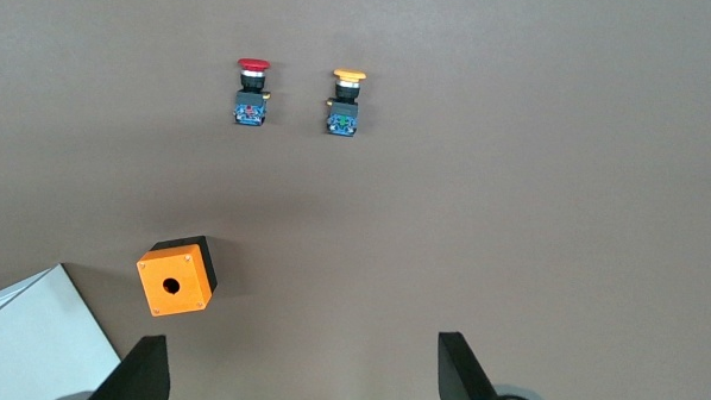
(1) How far back from the lens is the red cap?
Solution: Approx. 54.3 centimetres
(2) Please give the horizontal and the vertical move that line up the jaws with the red cap.
Solution: 8.3 centimetres to the left / 14.4 centimetres up
